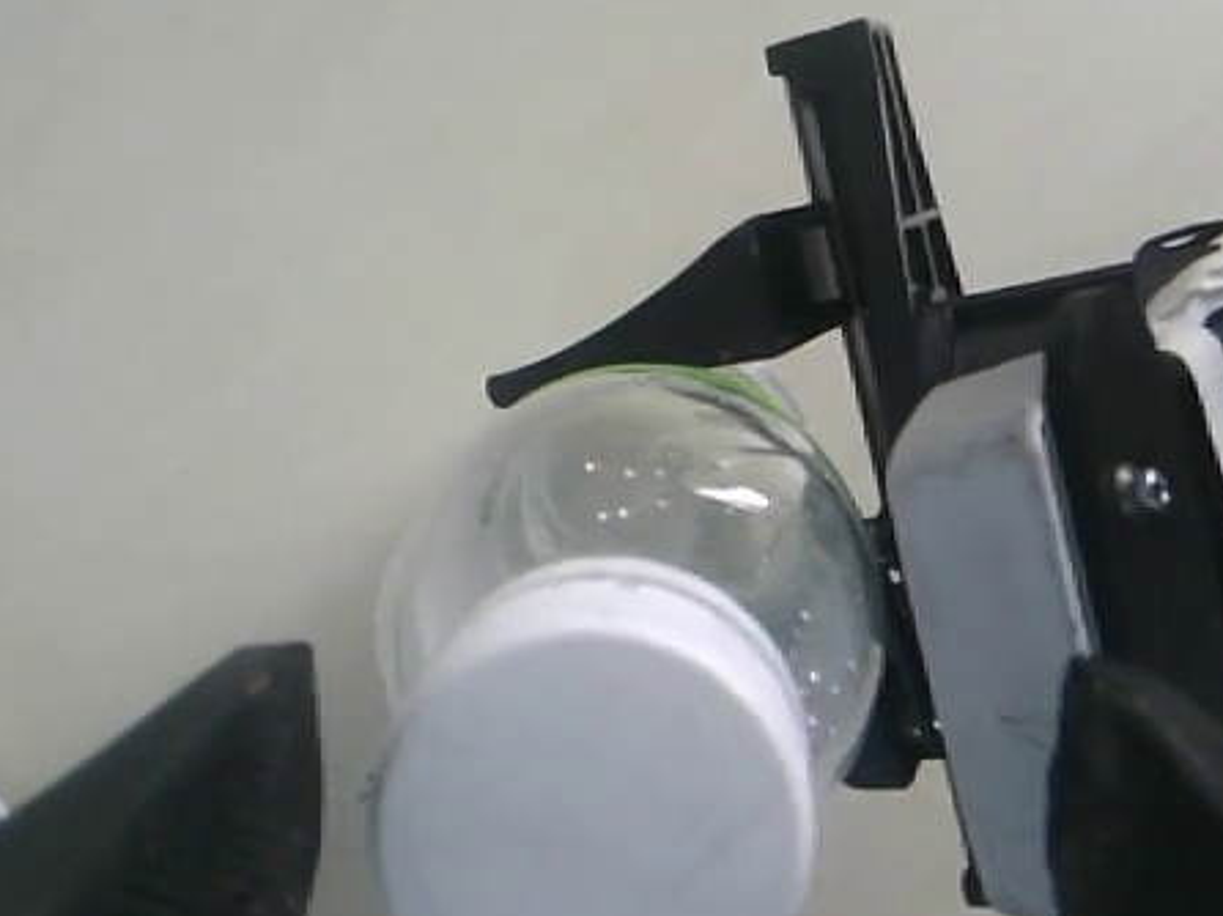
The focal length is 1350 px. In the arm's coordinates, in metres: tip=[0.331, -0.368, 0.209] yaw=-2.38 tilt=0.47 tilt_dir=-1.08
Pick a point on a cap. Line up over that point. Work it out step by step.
Cap: at (593, 796)
Where the gripper would land: (700, 742)
Error right in the picture ≈ -0.010 m
Error up in the picture ≈ -0.004 m
Picture right, in the arm's axes = (cos(yaw), sin(yaw)) = (cos(-2.38), sin(-2.38)) = (-0.724, -0.690)
Picture up, in the arm's axes = (-sin(yaw), cos(yaw)) = (0.690, -0.724)
Move = error right * picture right + error up * picture up = -0.010 * (-0.724, -0.690) + (-0.004) * (0.690, -0.724) = (0.004, 0.010) m
Target = tip + move = (0.331, -0.368) + (0.004, 0.010) = (0.335, -0.358) m
Distance to move = sqrt(0.004^2 + 0.010^2) = 0.011 m
Already lined up (within 0.02 m)? 0.011 < 0.02, so yes
